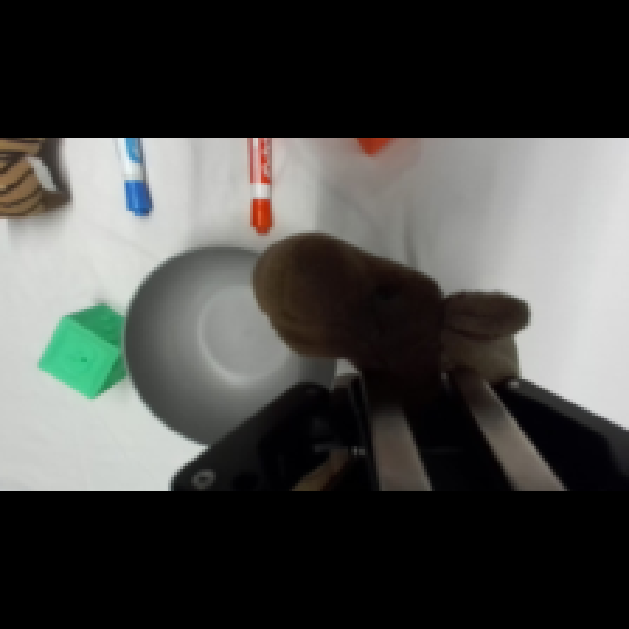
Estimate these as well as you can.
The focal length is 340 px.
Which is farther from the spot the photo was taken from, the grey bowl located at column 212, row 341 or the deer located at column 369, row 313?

The grey bowl.

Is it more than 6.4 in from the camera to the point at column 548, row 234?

Yes.

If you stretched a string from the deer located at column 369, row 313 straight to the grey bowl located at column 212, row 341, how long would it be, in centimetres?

24.4 cm.

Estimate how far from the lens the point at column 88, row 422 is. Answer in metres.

0.358 m.

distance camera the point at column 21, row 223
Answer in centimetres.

31.6 cm.

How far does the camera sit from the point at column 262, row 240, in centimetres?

30.9 cm.

